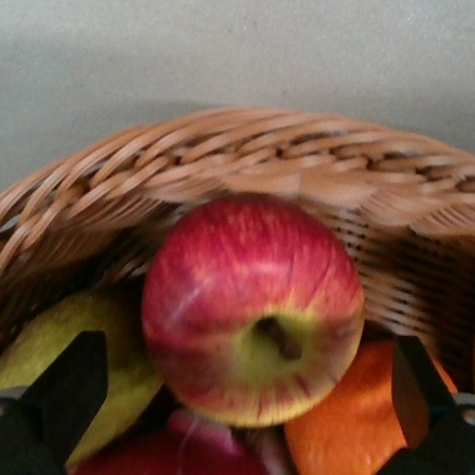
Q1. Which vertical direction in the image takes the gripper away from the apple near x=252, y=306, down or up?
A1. down

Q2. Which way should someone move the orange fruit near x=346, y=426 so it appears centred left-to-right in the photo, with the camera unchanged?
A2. left

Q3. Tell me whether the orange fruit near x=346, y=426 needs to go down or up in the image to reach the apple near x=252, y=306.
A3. up

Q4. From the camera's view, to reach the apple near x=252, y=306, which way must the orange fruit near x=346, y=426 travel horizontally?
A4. left

